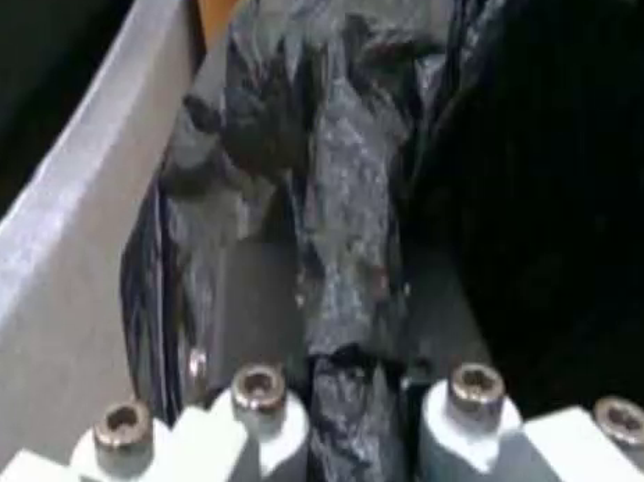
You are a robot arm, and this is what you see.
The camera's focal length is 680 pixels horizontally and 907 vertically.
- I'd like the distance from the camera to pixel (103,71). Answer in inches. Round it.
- 25in
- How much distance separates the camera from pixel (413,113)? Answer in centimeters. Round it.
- 11cm
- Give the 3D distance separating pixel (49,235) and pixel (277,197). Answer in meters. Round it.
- 0.41m
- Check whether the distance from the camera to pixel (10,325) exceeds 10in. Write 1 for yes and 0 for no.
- 1
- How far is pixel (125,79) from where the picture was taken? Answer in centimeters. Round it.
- 63cm
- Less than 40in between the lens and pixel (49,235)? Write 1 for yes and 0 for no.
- 1
